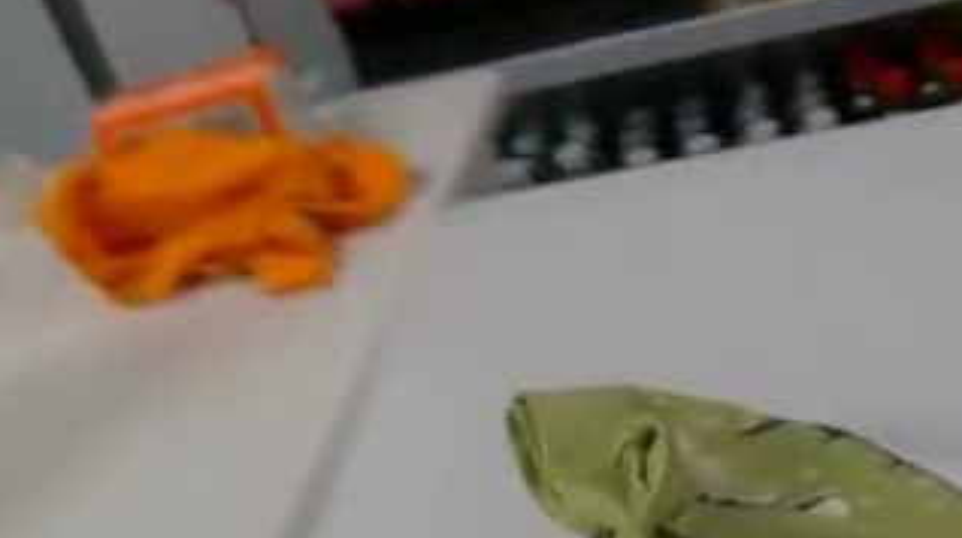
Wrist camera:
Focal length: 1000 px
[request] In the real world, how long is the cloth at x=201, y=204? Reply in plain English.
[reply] At full length, the cloth at x=201, y=204 measures close to 9.1 in.
